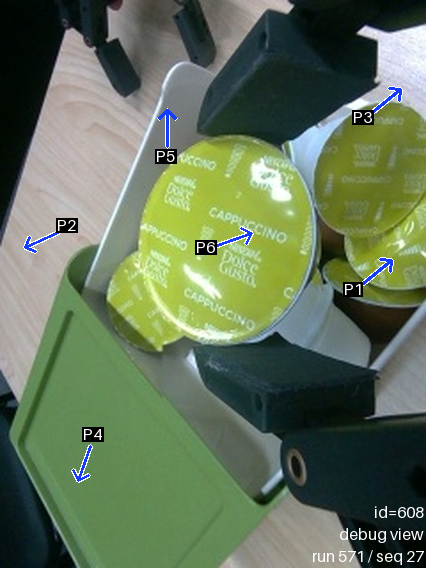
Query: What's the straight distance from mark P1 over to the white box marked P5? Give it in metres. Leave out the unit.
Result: 0.116
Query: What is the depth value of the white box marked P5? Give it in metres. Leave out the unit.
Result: 0.168
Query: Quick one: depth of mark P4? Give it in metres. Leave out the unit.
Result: 0.202
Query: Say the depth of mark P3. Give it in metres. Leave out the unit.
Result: 0.209
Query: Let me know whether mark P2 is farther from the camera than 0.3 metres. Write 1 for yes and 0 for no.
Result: 1
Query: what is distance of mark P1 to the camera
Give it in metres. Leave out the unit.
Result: 0.161
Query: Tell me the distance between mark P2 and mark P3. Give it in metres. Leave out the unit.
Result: 0.420
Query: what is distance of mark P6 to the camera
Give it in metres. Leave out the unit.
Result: 0.090
